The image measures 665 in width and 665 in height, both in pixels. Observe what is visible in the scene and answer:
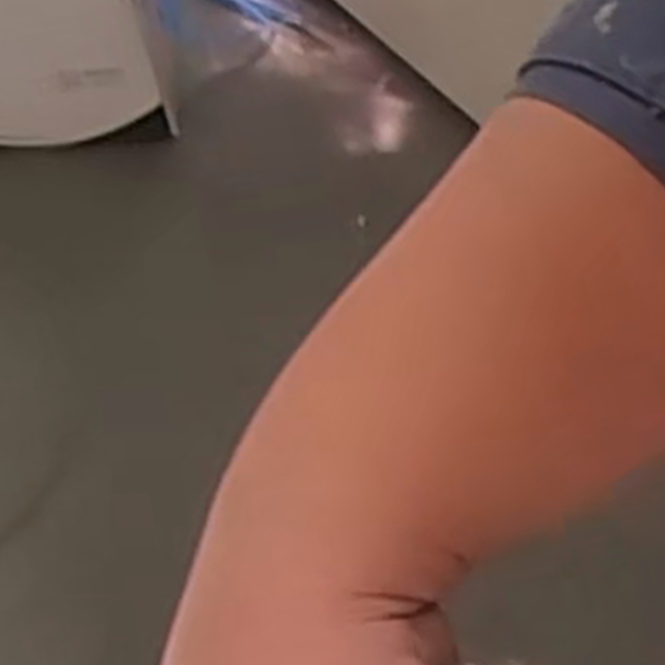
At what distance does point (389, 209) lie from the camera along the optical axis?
1.43m

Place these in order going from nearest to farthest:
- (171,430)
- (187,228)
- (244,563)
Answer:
(244,563) < (171,430) < (187,228)

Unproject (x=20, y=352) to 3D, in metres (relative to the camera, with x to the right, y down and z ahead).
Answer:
(-0.329, 0.021, 1.423)

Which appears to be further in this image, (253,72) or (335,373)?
(253,72)

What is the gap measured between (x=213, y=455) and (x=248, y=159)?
42.5 cm

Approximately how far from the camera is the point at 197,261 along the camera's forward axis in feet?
4.64

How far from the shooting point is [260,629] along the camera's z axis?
248 mm

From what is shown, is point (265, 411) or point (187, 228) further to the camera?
point (187, 228)

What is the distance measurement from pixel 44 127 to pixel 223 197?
213 millimetres

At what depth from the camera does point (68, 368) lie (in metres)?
1.41

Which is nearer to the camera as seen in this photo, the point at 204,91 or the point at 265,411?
the point at 265,411

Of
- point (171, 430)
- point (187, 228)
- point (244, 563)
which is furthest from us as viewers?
point (187, 228)

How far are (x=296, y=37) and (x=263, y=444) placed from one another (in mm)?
1333

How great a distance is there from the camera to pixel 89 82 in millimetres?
1391

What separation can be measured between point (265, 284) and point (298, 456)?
1145 mm

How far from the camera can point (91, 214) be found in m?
1.46

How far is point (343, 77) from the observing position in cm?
151.8

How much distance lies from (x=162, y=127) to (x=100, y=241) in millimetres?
152

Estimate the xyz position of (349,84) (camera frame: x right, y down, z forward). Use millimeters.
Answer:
(19, -278, 1512)

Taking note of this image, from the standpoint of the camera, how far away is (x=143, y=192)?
146.4 centimetres

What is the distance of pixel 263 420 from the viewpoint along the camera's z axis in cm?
27.5

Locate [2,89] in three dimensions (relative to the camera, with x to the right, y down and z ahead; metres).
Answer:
(-0.346, -0.255, 1.404)

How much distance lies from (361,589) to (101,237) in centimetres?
123.1
